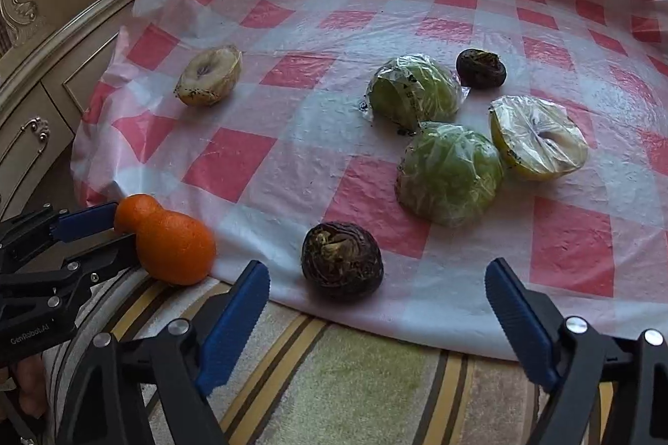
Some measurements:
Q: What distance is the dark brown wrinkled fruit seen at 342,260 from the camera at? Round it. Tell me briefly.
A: I'd estimate 13 centimetres.
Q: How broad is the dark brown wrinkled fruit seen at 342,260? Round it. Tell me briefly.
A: About 4 centimetres.
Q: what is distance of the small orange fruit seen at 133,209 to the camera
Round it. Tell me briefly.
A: Roughly 14 centimetres.
